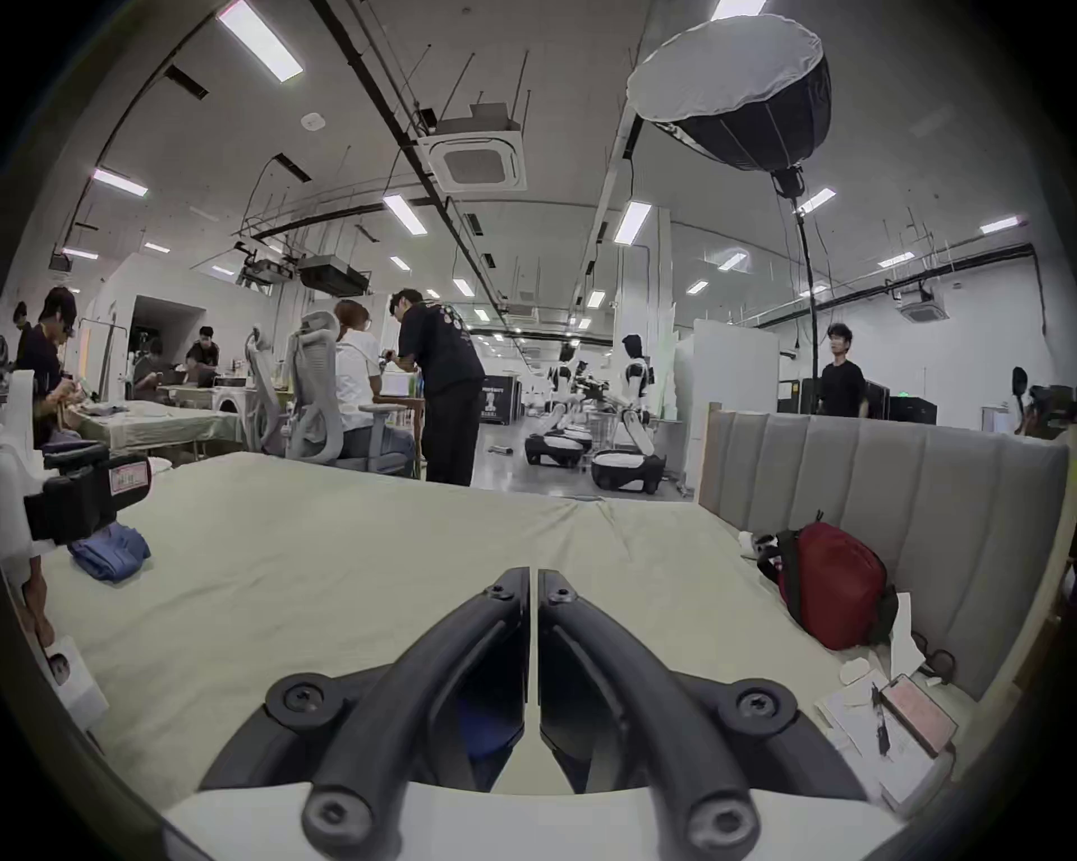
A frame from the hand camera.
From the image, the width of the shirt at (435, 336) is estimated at 0.33 m.
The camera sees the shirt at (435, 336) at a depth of 1.61 m.
